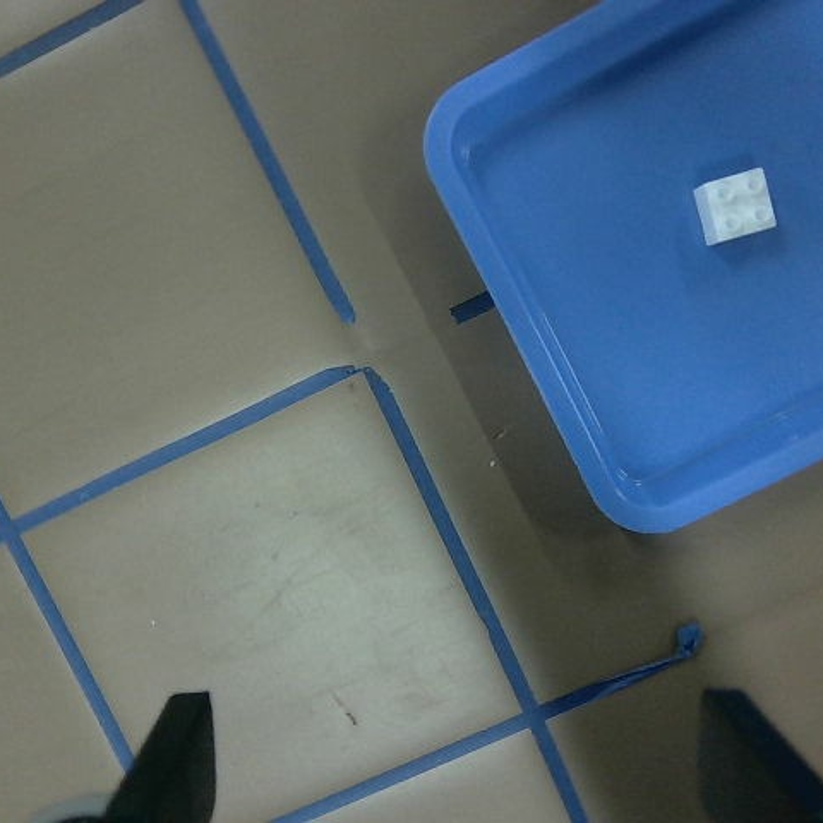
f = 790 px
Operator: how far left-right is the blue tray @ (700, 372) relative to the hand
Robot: 15.9 centimetres right, roughly.
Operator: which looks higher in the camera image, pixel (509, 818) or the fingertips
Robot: In the camera image, the fingertips appear higher than pixel (509, 818).
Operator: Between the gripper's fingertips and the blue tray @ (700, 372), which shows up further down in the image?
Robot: In the image, the gripper's fingertips appear further down.
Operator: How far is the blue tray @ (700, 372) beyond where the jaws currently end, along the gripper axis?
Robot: Approx. 30.8 centimetres.
